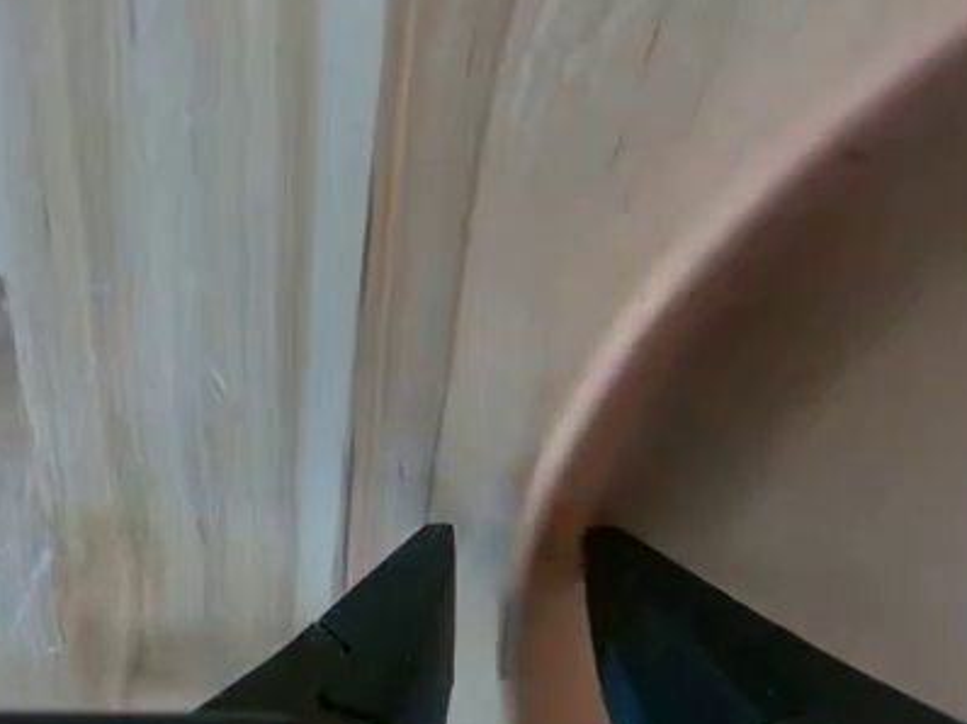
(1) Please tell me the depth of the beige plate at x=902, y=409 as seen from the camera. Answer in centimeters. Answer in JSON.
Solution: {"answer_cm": 10.3}
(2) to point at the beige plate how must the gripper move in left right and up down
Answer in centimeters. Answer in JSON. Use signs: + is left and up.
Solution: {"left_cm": -4.8, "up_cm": 2.2}
